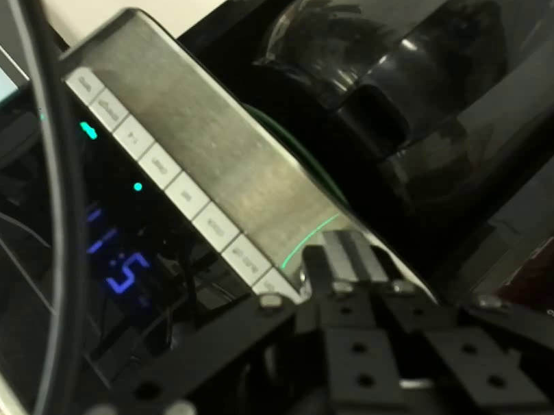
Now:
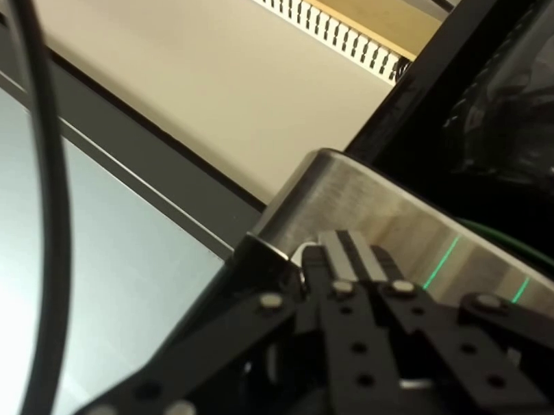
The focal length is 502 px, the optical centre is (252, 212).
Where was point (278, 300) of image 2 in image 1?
on the gripper
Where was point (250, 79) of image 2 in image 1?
[164, 6]
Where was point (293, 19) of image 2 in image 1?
out of view
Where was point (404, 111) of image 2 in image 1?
[238, 14]
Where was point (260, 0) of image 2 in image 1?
out of view
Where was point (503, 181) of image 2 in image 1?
[286, 76]
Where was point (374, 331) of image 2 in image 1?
on the gripper
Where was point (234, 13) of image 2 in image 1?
out of view
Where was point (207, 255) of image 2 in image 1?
hidden
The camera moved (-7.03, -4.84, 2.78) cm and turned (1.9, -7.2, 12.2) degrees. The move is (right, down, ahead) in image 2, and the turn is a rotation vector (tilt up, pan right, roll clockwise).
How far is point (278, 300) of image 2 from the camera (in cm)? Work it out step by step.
Match in image 1: it moves with the camera, so can't triangulate
Estimated depth ≈ 12.1 cm
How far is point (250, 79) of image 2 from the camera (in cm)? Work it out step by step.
Match in image 1: (164, 6)
Lens distortion: small
Corrected for the turn = (164, 6) rotated by (-1.9, 7.2, -12.2) degrees = (190, 45)
Shift in x = 190 - 250 = -60 px
Pixels from centre = 190 - 252 = -62 px
Depth = (focal length × move right - pixels from centre × move ahead) / shift = (502 × (-7.03) - (-62) × 2.78) / (-60) = (-3529.06 - (-172.36)) / (-60) = -3356.7 / (-60) = 55.9 cm
